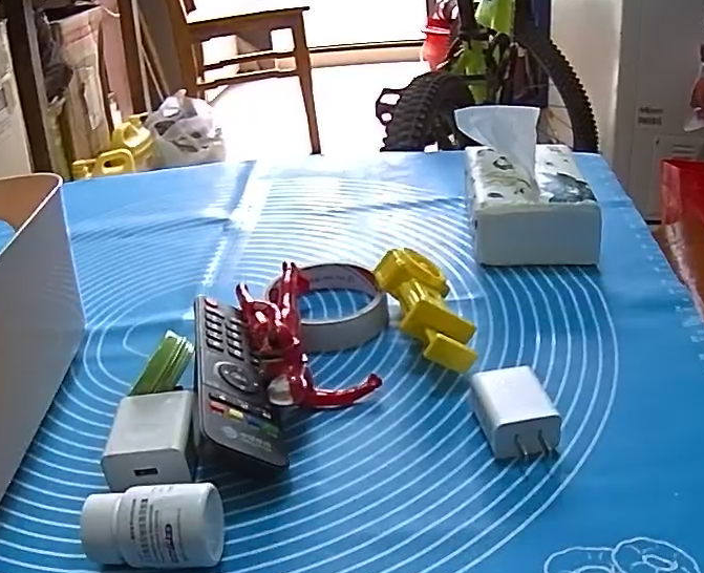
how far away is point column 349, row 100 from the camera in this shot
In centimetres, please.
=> 277.5 cm or so.
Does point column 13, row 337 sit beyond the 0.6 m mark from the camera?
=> No.
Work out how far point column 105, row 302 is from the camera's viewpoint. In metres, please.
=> About 0.571 m.
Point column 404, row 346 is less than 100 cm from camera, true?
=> Yes.
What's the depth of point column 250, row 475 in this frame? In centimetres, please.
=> Roughly 36.5 cm.
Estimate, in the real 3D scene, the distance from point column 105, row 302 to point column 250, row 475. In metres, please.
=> ~0.260 m
